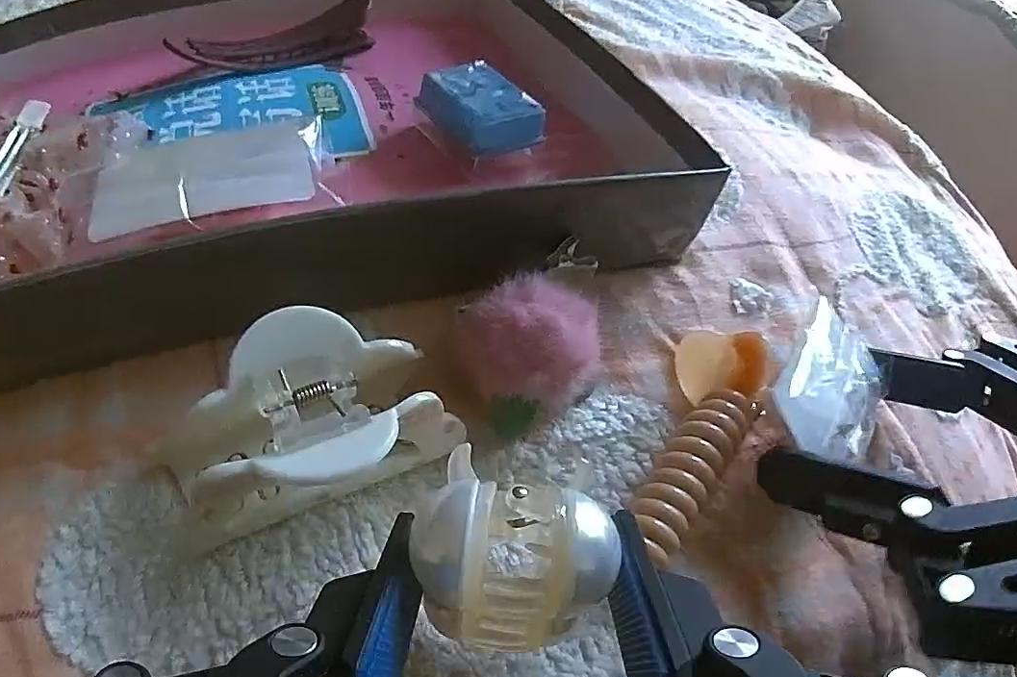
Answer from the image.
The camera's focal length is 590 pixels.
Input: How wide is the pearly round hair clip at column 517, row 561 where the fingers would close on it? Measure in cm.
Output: 3.5 centimetres or so.
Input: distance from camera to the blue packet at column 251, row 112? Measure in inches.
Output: It's about 7.9 inches away.
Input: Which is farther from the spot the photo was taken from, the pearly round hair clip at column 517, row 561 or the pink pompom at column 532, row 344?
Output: The pink pompom.
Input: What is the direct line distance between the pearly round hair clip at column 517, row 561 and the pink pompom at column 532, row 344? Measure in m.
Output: Approximately 0.061 metres.
